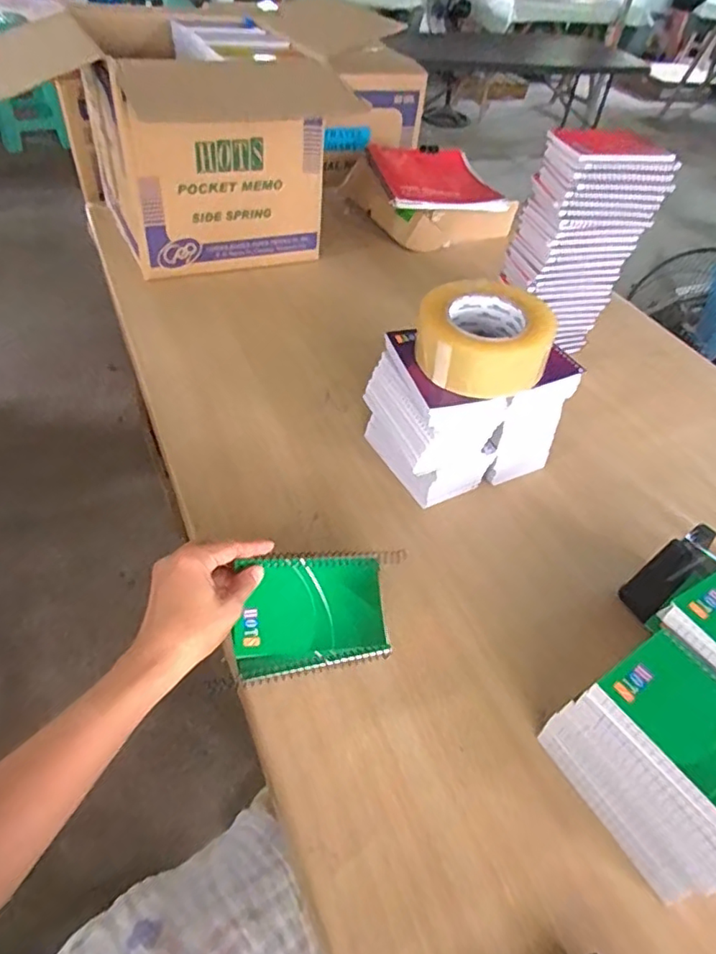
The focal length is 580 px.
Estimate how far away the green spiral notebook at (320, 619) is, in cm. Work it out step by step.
Opposite edges: (229, 636), (388, 636)
Physical size ≈ 13.8 cm
Apparent size = 388 − 229 = 159 px
Depth = focal length × physical size ÷ apparent size = 580 × 13.8 ÷ 159 = 50.3 cm
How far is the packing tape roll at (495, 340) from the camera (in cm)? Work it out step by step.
Opposite edges: (414, 340), (554, 340)
Physical size ≈ 14.0 cm
Apparent size = 554 − 414 = 140 px
Depth = focal length × physical size ÷ apparent size = 580 × 14.0 ÷ 140 = 58.0 cm
